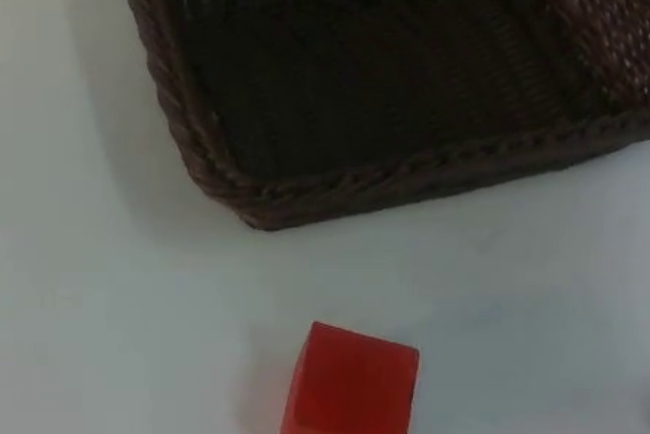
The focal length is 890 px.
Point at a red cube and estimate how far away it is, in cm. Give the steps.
Location: (348, 401)
Opposite edges: (290, 387), (410, 419)
Size in the image = sqrt((410 - 290)**2 + (419 - 387)**2) = 124 px
Actual size ~ 5.2 cm
Depth = focal length * actual size / size in the image = 890 * 5.2 / 124 = 37.3 cm
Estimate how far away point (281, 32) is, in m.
0.515
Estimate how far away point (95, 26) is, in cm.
52.7
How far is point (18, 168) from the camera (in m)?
0.480
